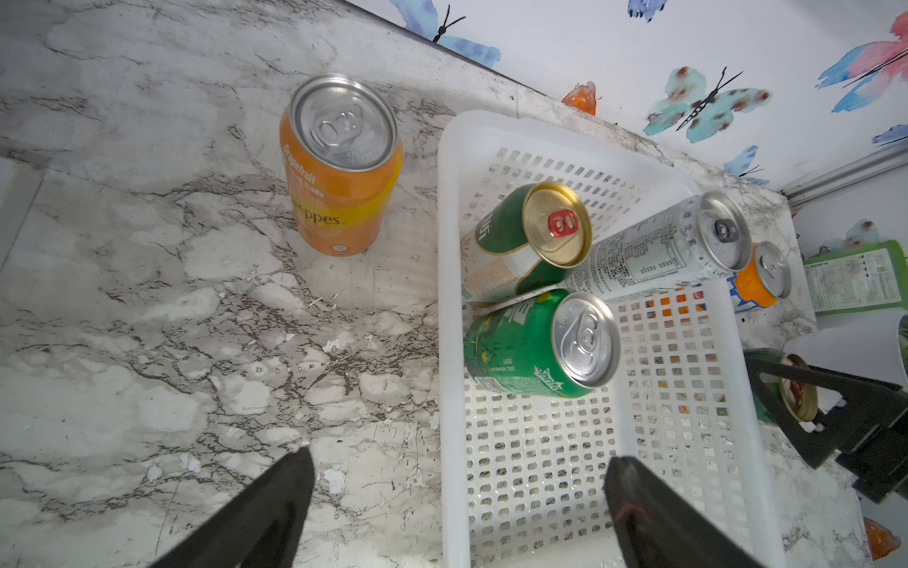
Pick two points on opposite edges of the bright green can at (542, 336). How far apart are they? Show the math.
True span ≈ 6.1 cm
Edge pixels: (538, 395), (546, 292)
Apparent span = √((546 − 538)² + (395 − 292)²) = 103 px
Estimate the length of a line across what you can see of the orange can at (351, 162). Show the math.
True span ≈ 6.2 cm
Edge pixels: (286, 174), (402, 153)
Apparent span = √((402 − 286)² + (174 − 153)²) = 118 px
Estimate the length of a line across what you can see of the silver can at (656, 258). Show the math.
True span ≈ 5.2 cm
Edge pixels: (645, 220), (666, 291)
Apparent span = √((666 − 645)² + (291 − 220)²) = 74 px
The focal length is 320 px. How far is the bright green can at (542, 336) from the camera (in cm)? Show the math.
Distance = focal length × true span ÷ apparent span = 320 × 6.1 ÷ 103 = 19.0 cm
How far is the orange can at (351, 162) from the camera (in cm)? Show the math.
Distance = focal length × true span ÷ apparent span = 320 × 6.2 ÷ 118 = 16.8 cm
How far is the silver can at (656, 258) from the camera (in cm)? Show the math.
Distance = focal length × true span ÷ apparent span = 320 × 5.2 ÷ 74 = 22.5 cm
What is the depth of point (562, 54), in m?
0.373
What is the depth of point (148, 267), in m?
0.213
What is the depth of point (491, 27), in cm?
34.7
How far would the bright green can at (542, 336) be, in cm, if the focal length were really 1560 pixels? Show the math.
Distance = focal length × true span ÷ apparent span = 1560 × 6.1 ÷ 103 = 92.4 cm
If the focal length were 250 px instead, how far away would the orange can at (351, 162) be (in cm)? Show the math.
Distance = focal length × true span ÷ apparent span = 250 × 6.2 ÷ 118 = 13.1 cm
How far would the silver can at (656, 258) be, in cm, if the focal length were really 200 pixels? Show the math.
Distance = focal length × true span ÷ apparent span = 200 × 5.2 ÷ 74 = 14.1 cm
